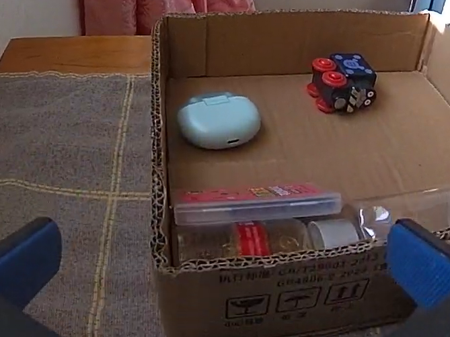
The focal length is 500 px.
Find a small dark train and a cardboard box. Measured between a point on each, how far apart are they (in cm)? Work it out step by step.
Small dark train: at (344, 79), depth ≈ 38.6 cm
Cardboard box: at (422, 136), depth ≈ 37.7 cm
Offset across the image ≈ 7.8 cm
Depth offset = 38.6 - 37.7 = 0.9 cm
Distance = √(offset across the image² + depth offset²) = √(7.8² + 0.9²) = 7.9 cm
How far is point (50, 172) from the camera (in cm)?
33.9
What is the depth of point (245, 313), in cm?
22.2
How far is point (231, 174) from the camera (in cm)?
32.8
